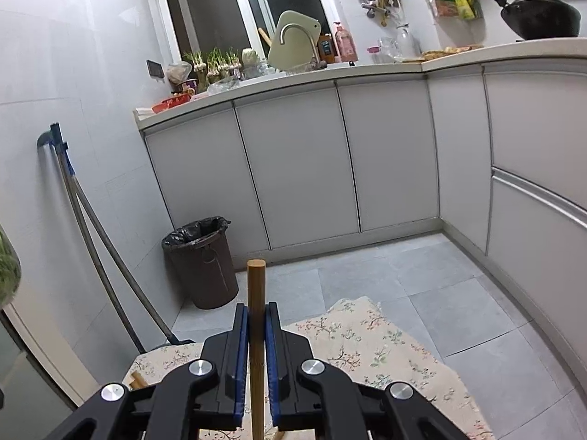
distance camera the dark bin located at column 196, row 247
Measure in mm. I'd estimate 980 mm.
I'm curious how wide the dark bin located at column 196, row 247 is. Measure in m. I'd put it at 0.222 m.
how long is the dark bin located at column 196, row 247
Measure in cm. 36.4 cm, roughly.
